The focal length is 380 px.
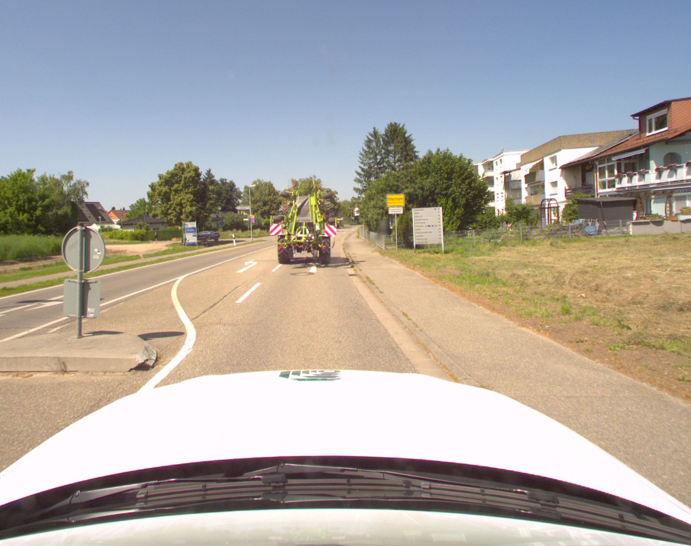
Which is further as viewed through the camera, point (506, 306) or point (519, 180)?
point (519, 180)

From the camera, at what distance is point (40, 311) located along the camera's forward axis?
6951mm

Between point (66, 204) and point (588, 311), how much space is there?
71474mm

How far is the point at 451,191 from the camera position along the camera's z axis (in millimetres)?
24163

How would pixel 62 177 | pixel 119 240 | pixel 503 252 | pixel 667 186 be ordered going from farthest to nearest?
1. pixel 62 177
2. pixel 119 240
3. pixel 667 186
4. pixel 503 252

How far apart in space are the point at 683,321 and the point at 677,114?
29.5 m

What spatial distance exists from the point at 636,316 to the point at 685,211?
21906 millimetres

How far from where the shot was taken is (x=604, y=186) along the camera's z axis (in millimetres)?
33275

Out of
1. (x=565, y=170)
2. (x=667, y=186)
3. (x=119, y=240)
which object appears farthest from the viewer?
(x=119, y=240)

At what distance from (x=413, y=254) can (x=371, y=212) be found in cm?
850

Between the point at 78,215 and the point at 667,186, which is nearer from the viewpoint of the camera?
the point at 667,186

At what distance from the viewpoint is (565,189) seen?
131 feet

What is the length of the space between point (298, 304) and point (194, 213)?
1390 inches

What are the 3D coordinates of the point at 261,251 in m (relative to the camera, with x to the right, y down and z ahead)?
(-5.63, -1.40, 24.48)

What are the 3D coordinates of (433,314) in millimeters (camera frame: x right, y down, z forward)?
(1450, 656, 6693)

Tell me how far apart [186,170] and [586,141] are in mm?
42340

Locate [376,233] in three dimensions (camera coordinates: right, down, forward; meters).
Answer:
(1.98, -2.74, 26.17)

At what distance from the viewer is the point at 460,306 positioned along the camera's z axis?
23.6ft

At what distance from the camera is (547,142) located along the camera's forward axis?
43.3m

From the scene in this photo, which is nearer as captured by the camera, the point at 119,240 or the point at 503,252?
the point at 503,252

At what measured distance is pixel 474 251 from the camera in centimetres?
2030

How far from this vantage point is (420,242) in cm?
1924

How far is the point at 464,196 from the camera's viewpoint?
24.8 m
